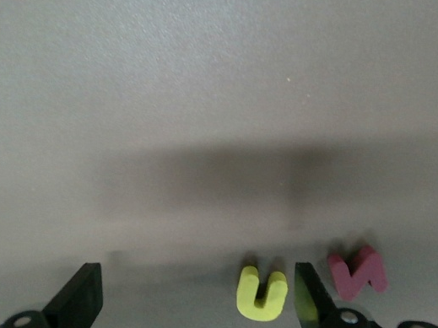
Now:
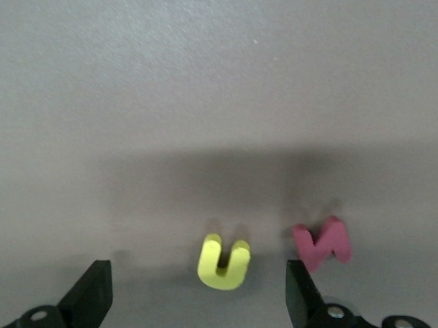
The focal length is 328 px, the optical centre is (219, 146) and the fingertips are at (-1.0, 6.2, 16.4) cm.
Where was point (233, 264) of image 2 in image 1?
[271, 296]
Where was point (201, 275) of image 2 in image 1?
[239, 306]
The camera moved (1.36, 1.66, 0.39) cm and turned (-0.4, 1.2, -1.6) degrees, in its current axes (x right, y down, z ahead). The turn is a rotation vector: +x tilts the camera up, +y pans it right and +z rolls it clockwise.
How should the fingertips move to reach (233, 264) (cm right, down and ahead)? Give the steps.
Same point in image 1: (271, 296)
Lens distortion: small
With the camera's turn undone = (271, 296) rotated by (0.4, -1.2, 1.6) degrees = (260, 294)
Disparity in y = 294 − 264 = 30 px
Pixels from centre = 294 − 146 = 148 px
Depth = (focal length × move down − pixels from centre × move ahead) / disparity = (328 × 1.66 − 148 × 0.39) / 30 = (544.48 − 57.72) / 30 = 486.76 / 30 = 16.2 cm
Right of the camera = (x − centre x) × depth / focal length = (233 − 219) × 16.2 / 328 = 0.7 cm
Down from the camera = (y − centre y) × depth / focal length = (264 − 146) × 16.2 / 328 = 5.8 cm
From the fingertips = (right, down, depth) − fingertips = (0.7, 5.8, 16.2) − (-1.0, 6.2, 16.4) = (1.7, -0.4, -0.2) cm
Between the fingers? yes
